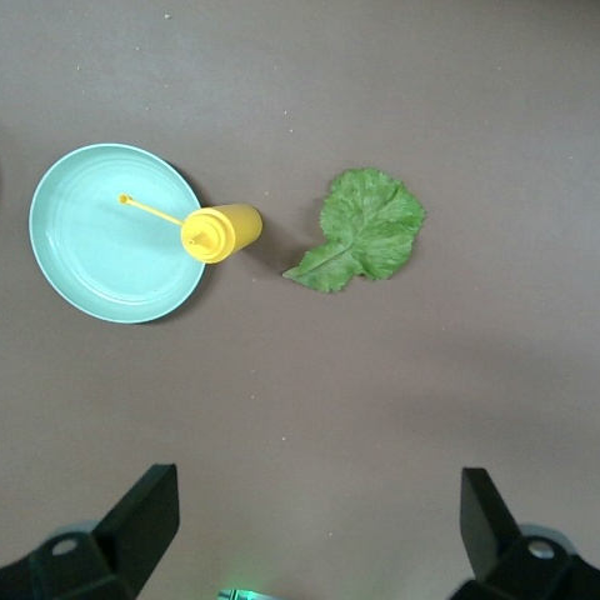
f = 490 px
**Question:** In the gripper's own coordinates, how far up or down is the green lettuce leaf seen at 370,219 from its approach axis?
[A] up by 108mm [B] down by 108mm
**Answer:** [A]

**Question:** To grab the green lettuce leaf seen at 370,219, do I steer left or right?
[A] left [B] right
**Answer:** [B]

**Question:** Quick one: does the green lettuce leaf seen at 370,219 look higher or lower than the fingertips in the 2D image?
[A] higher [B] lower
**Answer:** [A]

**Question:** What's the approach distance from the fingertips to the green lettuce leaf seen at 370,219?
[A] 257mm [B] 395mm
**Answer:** [B]

